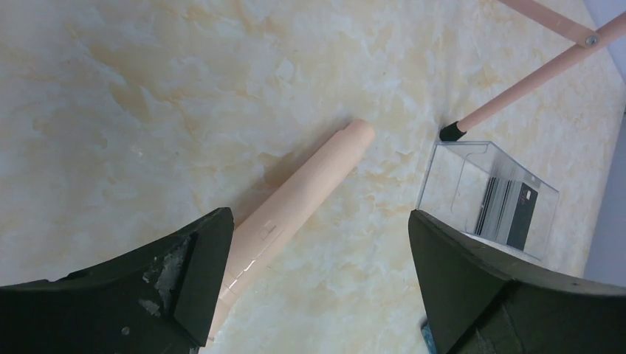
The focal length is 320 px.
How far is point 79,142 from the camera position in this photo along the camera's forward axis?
18.7 cm

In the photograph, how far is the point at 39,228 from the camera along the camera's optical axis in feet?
0.595

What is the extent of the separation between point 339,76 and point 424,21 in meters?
0.130

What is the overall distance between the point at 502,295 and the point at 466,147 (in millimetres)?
356

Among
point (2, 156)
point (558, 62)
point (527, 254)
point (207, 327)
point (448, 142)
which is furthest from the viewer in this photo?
point (527, 254)

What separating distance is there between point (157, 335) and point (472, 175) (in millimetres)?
412

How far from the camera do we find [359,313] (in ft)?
1.078

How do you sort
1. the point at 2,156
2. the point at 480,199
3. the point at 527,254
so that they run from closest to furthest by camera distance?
the point at 2,156, the point at 480,199, the point at 527,254

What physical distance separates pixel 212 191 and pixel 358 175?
0.454 ft

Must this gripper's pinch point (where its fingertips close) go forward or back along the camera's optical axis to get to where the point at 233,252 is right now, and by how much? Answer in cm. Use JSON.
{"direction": "forward", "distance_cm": 6.3}

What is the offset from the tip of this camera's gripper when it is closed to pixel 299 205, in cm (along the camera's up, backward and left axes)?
(-0.2, -9.0, 1.4)

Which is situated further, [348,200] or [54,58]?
[348,200]

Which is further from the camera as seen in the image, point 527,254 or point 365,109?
point 527,254

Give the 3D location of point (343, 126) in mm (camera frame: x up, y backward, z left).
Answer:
(46, -292, -23)

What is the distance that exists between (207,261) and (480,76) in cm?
40.9

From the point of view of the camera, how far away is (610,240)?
0.709 metres

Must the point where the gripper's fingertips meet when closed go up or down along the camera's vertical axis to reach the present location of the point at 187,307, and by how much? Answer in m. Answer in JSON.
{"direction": "down", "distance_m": 0.022}

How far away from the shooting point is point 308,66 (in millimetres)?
266

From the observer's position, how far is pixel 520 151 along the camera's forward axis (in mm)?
479

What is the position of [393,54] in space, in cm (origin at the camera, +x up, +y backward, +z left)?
(12.2, -31.7, -7.5)

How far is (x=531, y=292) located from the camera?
6.2cm

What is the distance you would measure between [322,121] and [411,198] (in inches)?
5.65

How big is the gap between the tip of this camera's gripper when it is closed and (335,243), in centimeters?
15.8

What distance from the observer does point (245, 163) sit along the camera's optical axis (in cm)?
24.5

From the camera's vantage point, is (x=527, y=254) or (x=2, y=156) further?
(x=527, y=254)

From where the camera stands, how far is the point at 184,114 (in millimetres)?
217

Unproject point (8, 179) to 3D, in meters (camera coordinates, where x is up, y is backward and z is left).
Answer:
(-0.001, -0.172, 0.169)
